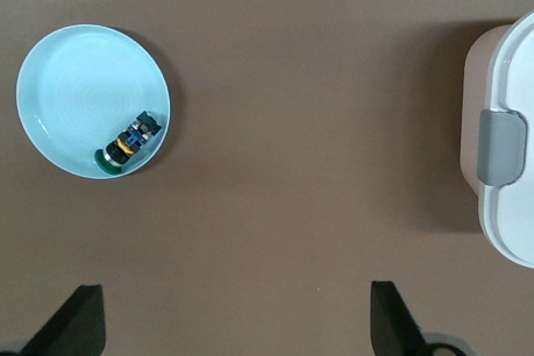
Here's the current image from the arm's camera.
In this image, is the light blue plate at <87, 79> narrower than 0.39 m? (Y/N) Y
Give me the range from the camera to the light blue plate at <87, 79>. The light blue plate at <87, 79> sits about 54.0 cm away.
